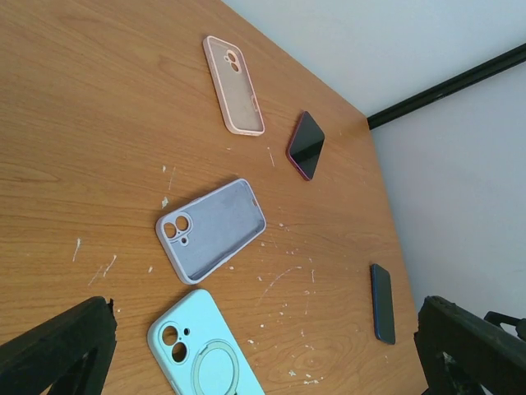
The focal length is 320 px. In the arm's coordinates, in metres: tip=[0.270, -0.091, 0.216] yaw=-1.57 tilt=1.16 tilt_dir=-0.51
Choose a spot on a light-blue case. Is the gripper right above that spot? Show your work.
Light-blue case: pixel (214, 366)
Where the gripper would land: (39, 347)
Error right in the image: about 0.150 m
Error up in the image: about -0.010 m
Image right, in the arm's axes = (cos(yaw), sin(yaw)) = (cos(-1.57), sin(-1.57)) = (0.001, -1.000)
Image up, in the arm's axes = (-sin(yaw), cos(yaw)) = (1.000, 0.001)
Move = error right * image right + error up * image up = 0.150 * (0.001, -1.000) + (-0.010) * (1.000, 0.001) = (-0.010, -0.150) m
New position = tip + move = (0.270, -0.091) + (-0.010, -0.150) = (0.260, -0.241) m
Length of the move = sqrt((-0.010)^2 + (-0.150)^2) = 0.150 m
Lined up (within 0.02 m)? 0.150 >= 0.02, so no
